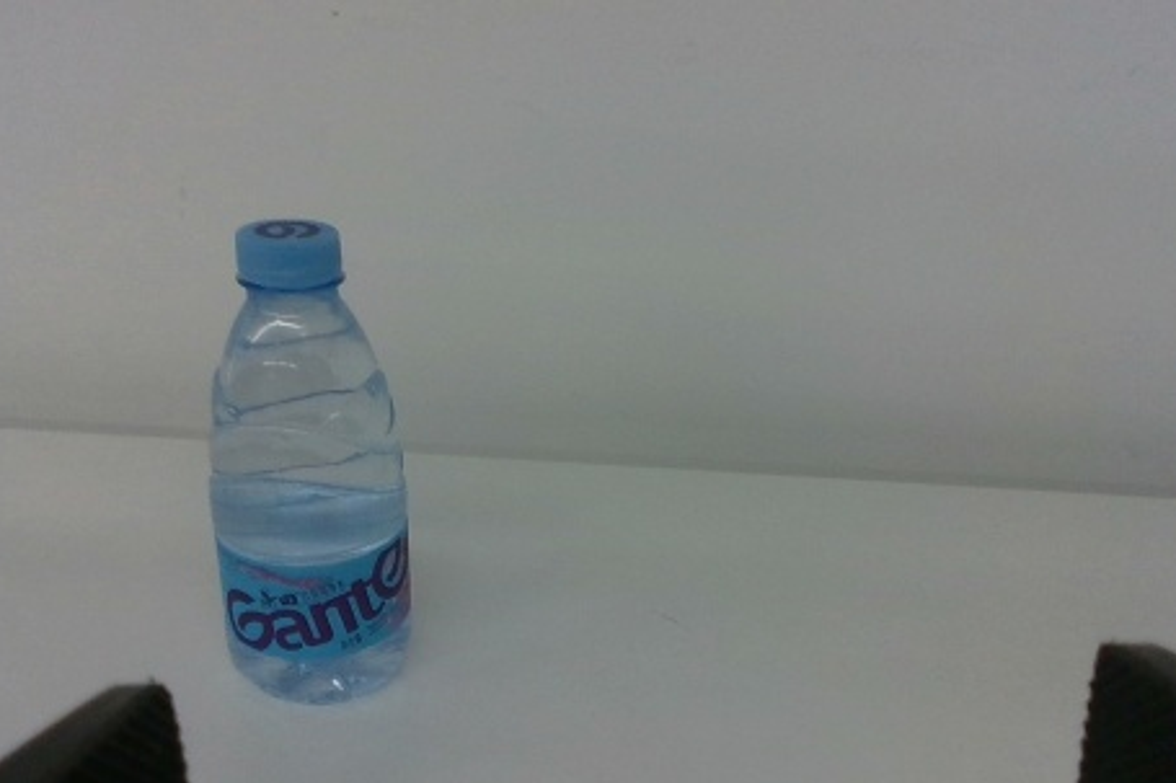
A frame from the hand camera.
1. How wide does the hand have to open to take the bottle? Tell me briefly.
Edge to edge, the bottle spans 6.3 cm.
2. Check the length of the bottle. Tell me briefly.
The span of the bottle along its longest direction is 17.1 cm.
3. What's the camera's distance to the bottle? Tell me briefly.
The bottle is at a depth of 39.0 cm.
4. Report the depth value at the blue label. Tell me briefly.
From the viewpoint of this photo, the blue label is 41.0 cm away.
